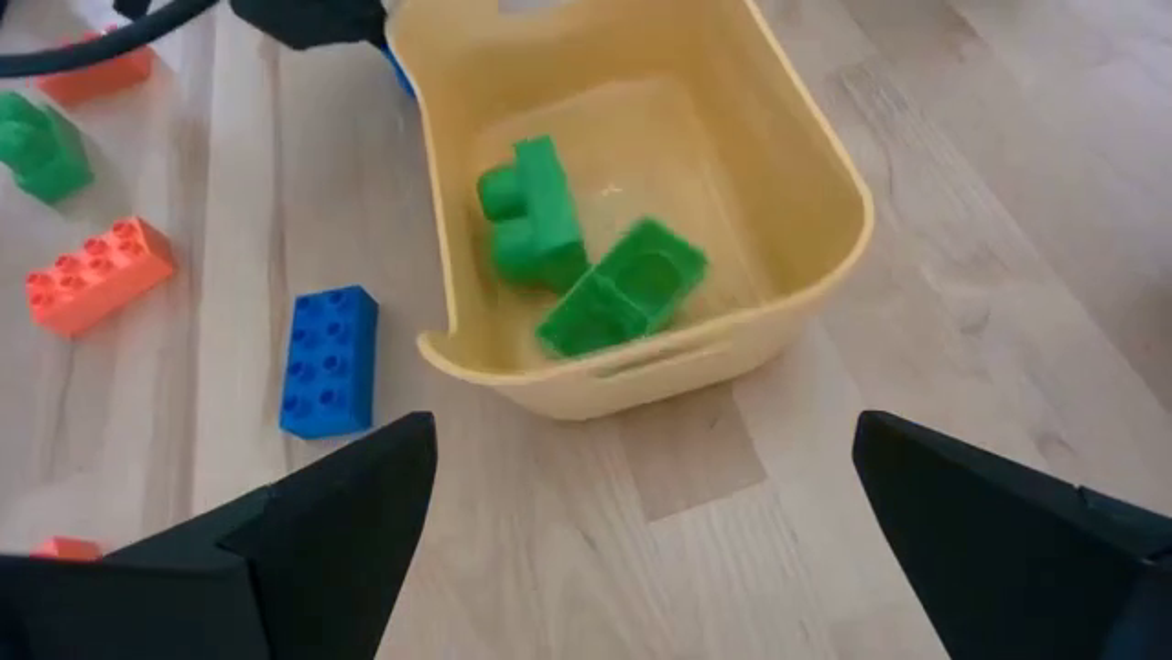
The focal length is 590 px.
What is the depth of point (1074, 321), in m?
0.22
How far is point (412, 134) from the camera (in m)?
0.32
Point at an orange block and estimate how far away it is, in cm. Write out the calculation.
Location: (99, 275)
Edge pixels: (82, 249), (116, 307)
Size in pixels = √((116 - 82)² + (307 - 249)²) = 67 px
Actual size ≈ 3.4 cm
Depth = focal length × actual size / size in pixels = 590 × 3.4 / 67 = 29.9 cm
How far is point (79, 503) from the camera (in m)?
0.25
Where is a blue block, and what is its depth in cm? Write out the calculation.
Location: (326, 400)
Edge pixels: (325, 434), (333, 290)
Size in pixels = √((333 - 325)² + (434 - 290)²) = 144 px
Actual size ≈ 6.3 cm
Depth = focal length × actual size / size in pixels = 590 × 6.3 / 144 = 25.8 cm
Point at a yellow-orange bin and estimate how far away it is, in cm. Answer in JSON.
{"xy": [656, 83], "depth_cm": 30.0}
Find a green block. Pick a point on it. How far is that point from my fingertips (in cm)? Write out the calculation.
Where the fingertips would meet: pixel (645, 434), depth ≈ 10.9 cm
Green block: pixel (619, 303), depth ≈ 22.0 cm
Ahead = object depth - fingertip depth = 22.0 - 10.9 = 11.1 cm
Right of the fingertips ≈ 0.1 cm
Down from the fingertips ≈ -3.0 cm
Straight-line distance = √(ahead² + right² + down²) = √(11.1² + 0.1² + (-3.0)²) = 11.5 cm
